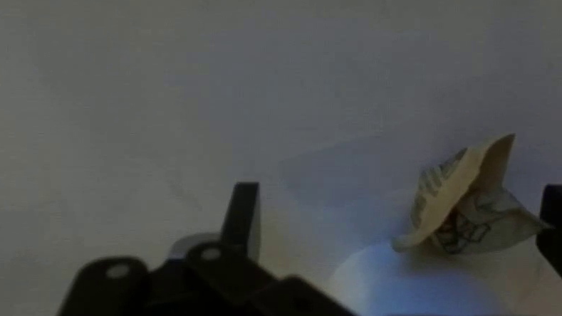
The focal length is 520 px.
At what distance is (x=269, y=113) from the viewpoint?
15.3 centimetres

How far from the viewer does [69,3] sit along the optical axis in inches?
5.21

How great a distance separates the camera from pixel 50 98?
0.485 ft

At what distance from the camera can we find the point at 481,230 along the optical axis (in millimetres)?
153

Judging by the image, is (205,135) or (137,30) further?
(205,135)

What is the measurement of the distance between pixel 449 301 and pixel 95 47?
0.430ft

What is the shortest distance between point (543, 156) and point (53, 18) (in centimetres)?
15.1

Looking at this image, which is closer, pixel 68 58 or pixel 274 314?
pixel 274 314

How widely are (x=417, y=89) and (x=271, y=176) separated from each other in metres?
0.053

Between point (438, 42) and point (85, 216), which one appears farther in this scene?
point (85, 216)

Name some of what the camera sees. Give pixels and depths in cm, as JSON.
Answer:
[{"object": "crumpled printed paper", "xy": [471, 211], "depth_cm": 15.0}, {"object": "white table", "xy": [201, 48], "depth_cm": 14.1}]

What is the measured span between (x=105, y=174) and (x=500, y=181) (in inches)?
4.65

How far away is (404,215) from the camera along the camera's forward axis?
17.9 cm

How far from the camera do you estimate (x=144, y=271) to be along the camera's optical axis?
11.0 cm

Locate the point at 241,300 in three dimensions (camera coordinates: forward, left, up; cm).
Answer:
(9.7, 0.7, -2.6)

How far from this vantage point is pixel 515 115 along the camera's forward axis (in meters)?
0.157

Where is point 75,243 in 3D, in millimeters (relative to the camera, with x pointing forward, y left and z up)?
(180, 68, -28)

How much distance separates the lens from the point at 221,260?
4.52 inches
